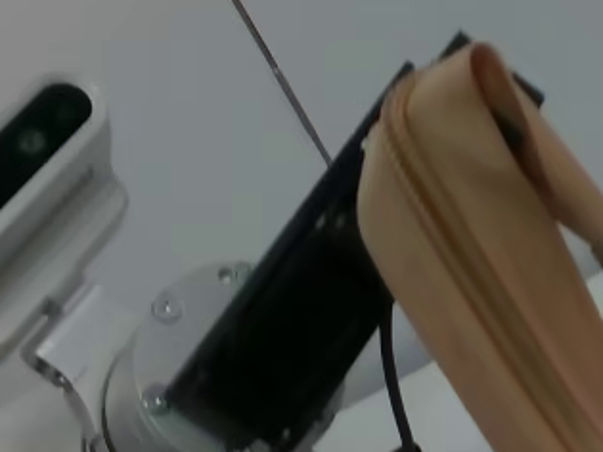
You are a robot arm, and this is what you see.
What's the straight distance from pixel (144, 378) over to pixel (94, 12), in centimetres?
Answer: 39 cm
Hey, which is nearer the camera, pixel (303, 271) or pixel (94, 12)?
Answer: pixel (303, 271)
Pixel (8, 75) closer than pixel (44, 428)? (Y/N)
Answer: N
